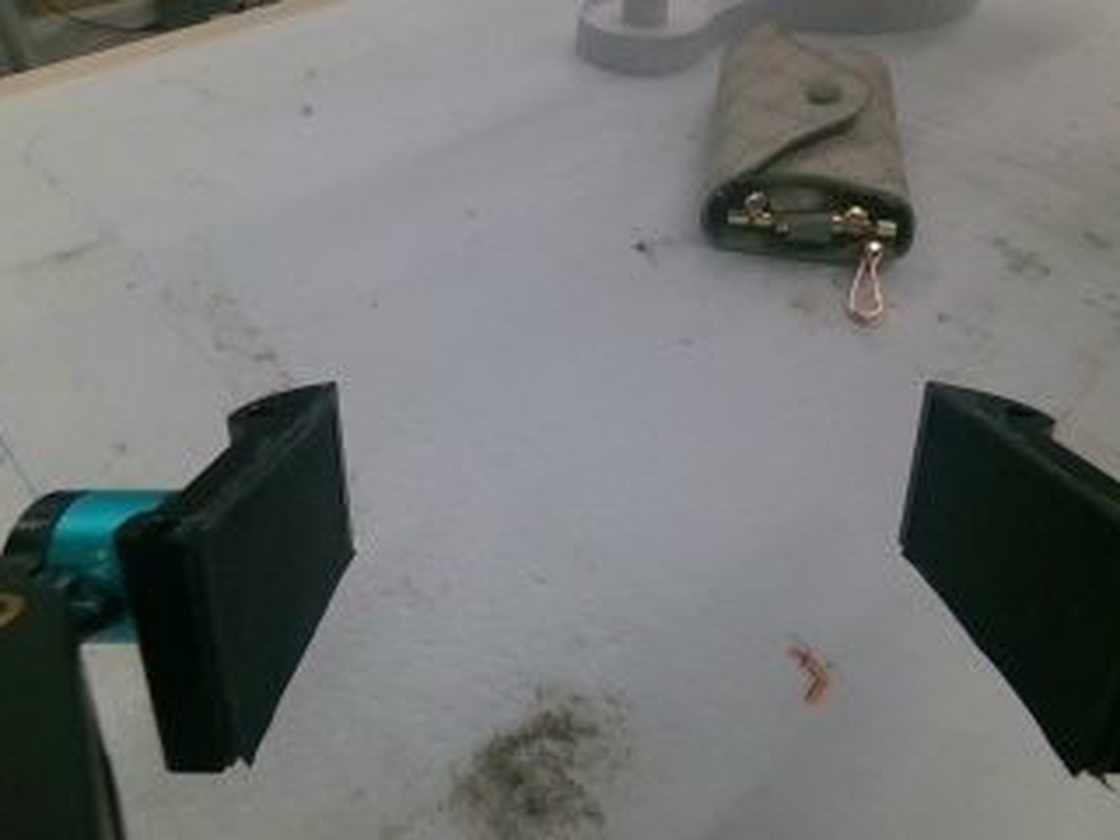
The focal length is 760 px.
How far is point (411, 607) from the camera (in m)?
0.153
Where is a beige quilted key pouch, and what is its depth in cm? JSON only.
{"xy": [810, 197], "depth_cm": 22.2}
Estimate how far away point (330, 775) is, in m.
0.131
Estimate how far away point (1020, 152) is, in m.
0.280
